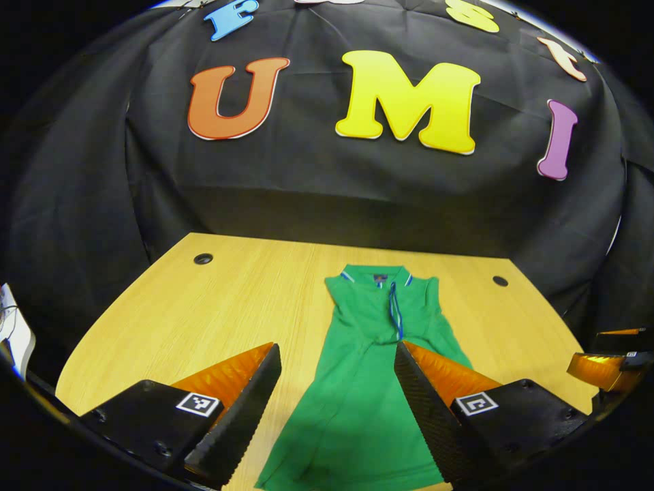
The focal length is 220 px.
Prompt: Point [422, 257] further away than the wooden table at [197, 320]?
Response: Yes.

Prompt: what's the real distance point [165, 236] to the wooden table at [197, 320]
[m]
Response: 0.471 meters.

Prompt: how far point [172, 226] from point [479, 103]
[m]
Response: 0.976 meters.

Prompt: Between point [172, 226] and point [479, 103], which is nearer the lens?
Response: Point [479, 103].

